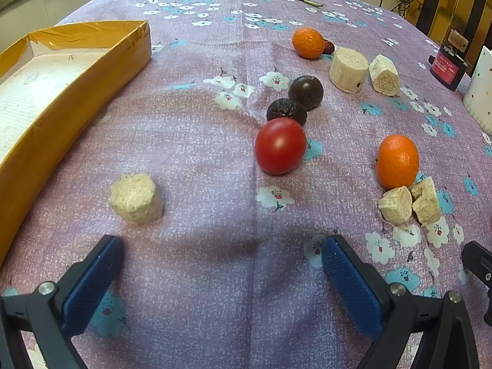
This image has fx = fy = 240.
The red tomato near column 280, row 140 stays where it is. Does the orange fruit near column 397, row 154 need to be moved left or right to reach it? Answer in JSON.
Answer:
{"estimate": "left"}
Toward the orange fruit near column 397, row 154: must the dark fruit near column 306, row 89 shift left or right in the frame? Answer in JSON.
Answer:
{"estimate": "right"}
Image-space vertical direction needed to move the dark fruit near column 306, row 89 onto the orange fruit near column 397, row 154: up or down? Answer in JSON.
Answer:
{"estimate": "down"}
